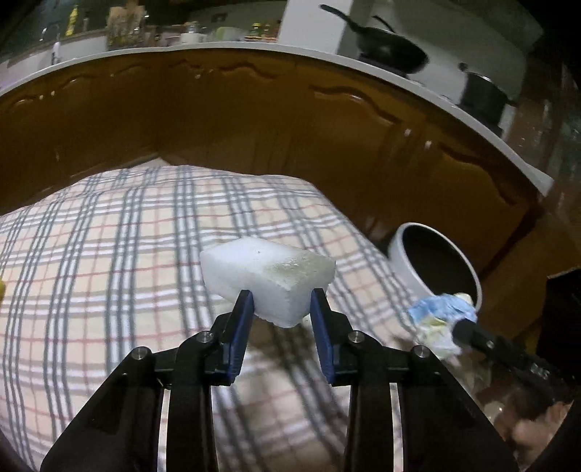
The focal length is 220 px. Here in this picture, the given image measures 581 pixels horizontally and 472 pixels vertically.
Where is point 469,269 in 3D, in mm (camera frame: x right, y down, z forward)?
(365, 58, 313)

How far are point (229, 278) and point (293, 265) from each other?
3.8 cm

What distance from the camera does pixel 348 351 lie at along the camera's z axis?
7.0cm

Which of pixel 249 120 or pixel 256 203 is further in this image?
pixel 249 120

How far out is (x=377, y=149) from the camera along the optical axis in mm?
605

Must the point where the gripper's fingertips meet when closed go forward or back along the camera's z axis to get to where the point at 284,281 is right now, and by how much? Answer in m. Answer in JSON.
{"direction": "back", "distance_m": 0.024}

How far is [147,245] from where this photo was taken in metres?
0.226

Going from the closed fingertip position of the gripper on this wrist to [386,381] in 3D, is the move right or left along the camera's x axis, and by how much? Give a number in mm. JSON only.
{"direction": "right", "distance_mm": 32}

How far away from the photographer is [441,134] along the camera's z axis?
18.24 inches

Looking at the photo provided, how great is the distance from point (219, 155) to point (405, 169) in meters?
0.806

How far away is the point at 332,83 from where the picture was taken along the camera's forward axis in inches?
22.28

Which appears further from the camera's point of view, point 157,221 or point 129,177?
point 129,177

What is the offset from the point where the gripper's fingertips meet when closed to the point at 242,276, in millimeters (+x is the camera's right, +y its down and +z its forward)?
(-20, -15, -12)

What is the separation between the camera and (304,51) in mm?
528

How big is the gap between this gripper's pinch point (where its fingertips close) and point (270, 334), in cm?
8.2

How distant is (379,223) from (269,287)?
715 millimetres

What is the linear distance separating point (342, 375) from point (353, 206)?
0.748m

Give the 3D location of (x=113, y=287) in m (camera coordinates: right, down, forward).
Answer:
(-0.167, 0.048, 0.177)

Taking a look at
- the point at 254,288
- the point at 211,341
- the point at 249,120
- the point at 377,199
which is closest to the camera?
the point at 211,341

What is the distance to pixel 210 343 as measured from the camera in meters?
0.071

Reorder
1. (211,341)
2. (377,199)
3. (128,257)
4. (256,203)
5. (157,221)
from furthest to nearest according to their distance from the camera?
(377,199), (256,203), (157,221), (128,257), (211,341)

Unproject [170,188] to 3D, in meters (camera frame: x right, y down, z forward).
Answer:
(-0.163, -0.076, 0.303)

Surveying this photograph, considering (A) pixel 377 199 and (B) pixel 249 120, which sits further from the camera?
(B) pixel 249 120

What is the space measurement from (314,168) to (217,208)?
55.0 cm

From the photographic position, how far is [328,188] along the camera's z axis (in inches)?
30.35

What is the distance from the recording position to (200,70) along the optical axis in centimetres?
78.2

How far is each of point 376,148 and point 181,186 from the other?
57.0 centimetres
